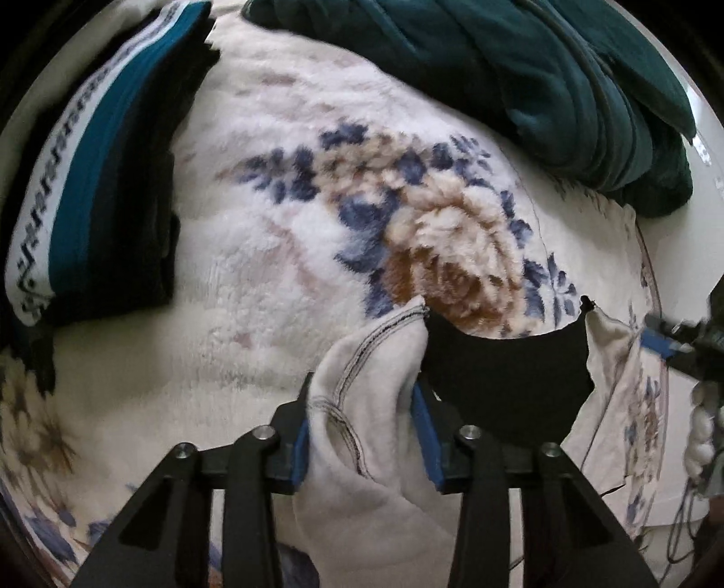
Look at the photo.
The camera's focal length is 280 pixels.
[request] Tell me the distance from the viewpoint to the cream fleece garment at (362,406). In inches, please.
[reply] 4.1 inches or so.
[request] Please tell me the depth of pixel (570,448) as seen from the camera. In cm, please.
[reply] The depth is 13.7 centimeters.
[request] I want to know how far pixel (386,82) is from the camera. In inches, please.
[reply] 6.4 inches, roughly.
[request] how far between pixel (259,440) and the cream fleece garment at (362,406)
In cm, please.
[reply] About 4.9 centimeters.
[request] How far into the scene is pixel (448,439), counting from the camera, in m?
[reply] I'd estimate 0.070 meters.
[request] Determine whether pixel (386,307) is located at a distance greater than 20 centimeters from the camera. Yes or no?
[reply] no
